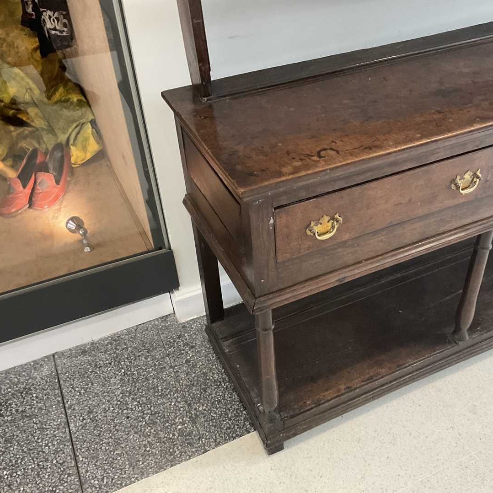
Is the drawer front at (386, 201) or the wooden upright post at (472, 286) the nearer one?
The drawer front.
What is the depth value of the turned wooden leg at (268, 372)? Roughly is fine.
2.1 m.
